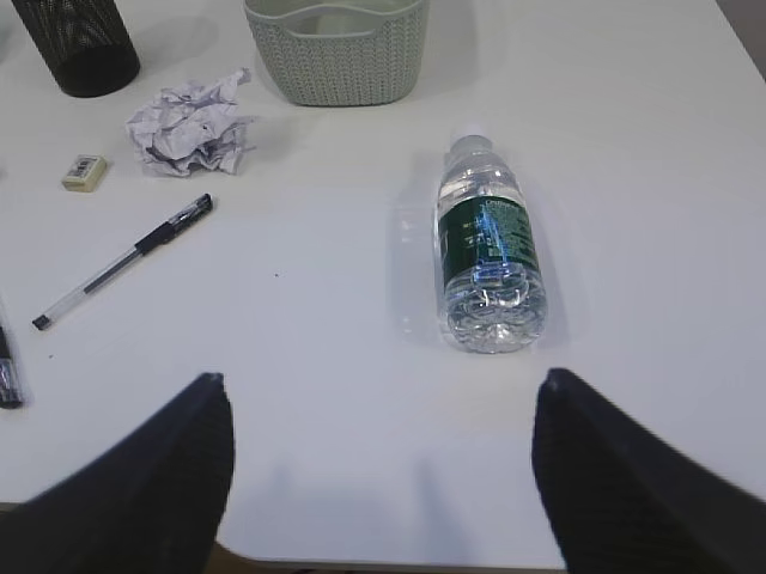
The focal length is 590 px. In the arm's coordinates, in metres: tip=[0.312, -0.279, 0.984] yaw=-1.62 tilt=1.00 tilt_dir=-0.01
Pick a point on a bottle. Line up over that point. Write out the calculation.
Bottle: pixel (484, 256)
Spot straight below the gripper: (401, 542)
Offset right in the picture ≈ 0.054 m
Offset up in the picture ≈ 0.145 m
Picture right, in the arm's axes = (cos(yaw), sin(yaw)) = (cos(-1.62), sin(-1.62)) = (-0.049, -0.999)
Picture up, in the arm's axes = (-sin(yaw), cos(yaw)) = (0.999, -0.049)
Move = offset right · picture right + offset up · picture up = 0.054 · (-0.049, -0.999) + 0.145 · (0.999, -0.049) = (0.142, -0.061) m
Target = tip + move = (0.312, -0.279) + (0.142, -0.061) = (0.454, -0.340) m
Distance to move = √(0.142² + (-0.061)²) = 0.155 m
Lined up already (within 0.02 m)? 0.155 ≥ 0.02, so no
